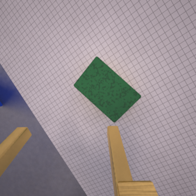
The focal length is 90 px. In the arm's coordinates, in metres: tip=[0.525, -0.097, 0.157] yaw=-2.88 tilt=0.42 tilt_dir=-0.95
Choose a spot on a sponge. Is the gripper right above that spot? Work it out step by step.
Sponge: pixel (106, 90)
Spot straight below the gripper: (87, 110)
Error right in the image ≈ 0.045 m
Error up in the image ≈ 0.048 m
Image right, in the arm's axes = (cos(yaw), sin(yaw)) = (cos(-2.88), sin(-2.88)) = (-0.966, -0.259)
Image up, in the arm's axes = (-sin(yaw), cos(yaw)) = (0.259, -0.966)
Move = error right · image right + error up · image up = 0.045 · (-0.966, -0.259) + 0.048 · (0.259, -0.966) = (-0.031, -0.058) m
Goal = tip + move = (0.525, -0.097) + (-0.031, -0.058) = (0.494, -0.155) m
Length of the move = √((-0.031)² + (-0.058)²) = 0.066 m
Lined up (within 0.02 m)? 0.066 ≥ 0.02, so no
